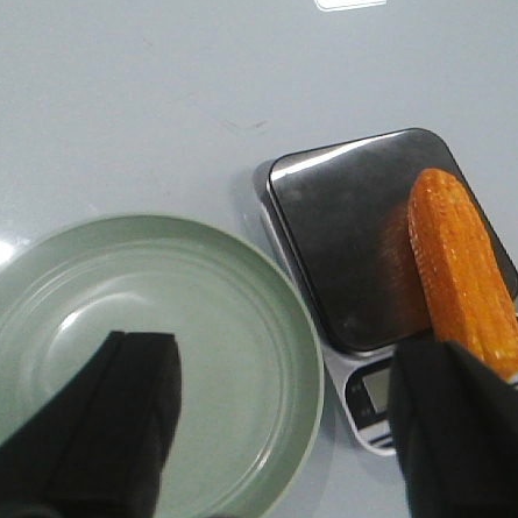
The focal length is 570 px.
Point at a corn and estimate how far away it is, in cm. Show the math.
Position in the image: (469, 302)
Opposite edges: (422, 286), (498, 265)
Apparent size = sqrt((498 - 422)**2 + (286 - 265)**2) = 79 px
Physical size ~ 4.3 cm
Distance from the camera = focal length * physical size / apparent size = 570 * 4.3 / 79 = 31.0 cm
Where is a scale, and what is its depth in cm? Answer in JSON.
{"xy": [334, 198], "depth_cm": 36.4}
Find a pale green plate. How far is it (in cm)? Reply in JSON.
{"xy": [182, 278], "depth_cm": 35.0}
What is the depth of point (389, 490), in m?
0.33
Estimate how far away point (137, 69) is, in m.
0.42
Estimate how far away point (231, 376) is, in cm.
33.4
